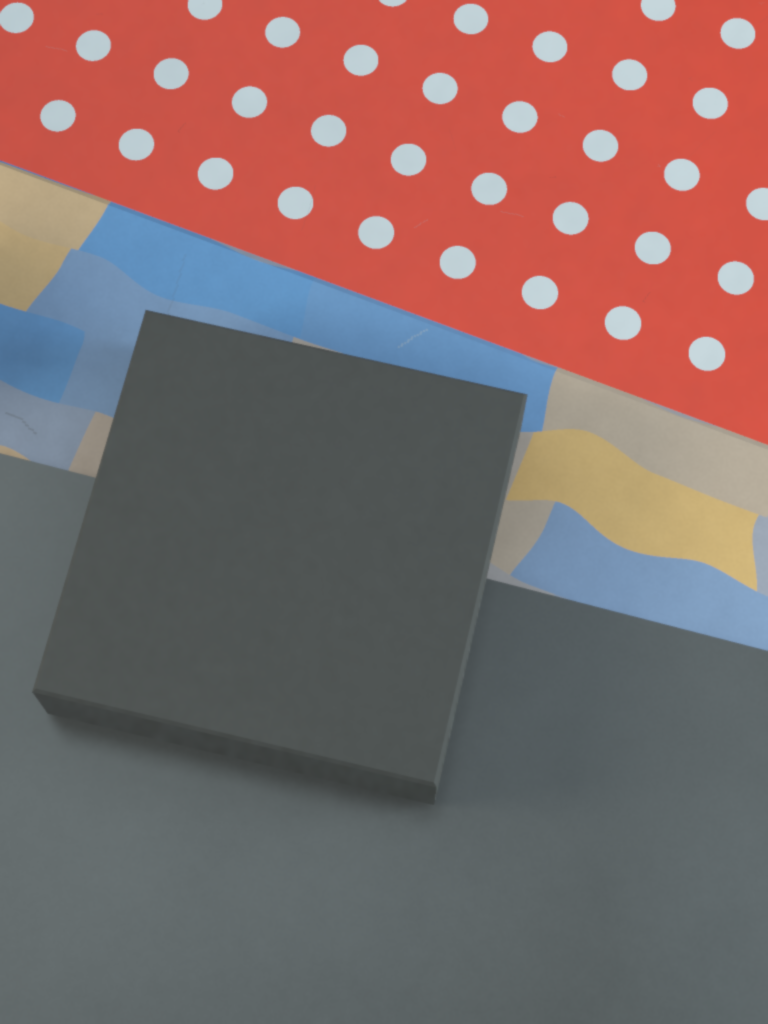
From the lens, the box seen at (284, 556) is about 460 mm away.
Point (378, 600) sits 457 mm from the camera.
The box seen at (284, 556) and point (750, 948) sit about 136 mm from each other.
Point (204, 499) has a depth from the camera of 464 mm.
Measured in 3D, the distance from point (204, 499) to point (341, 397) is 39 mm.
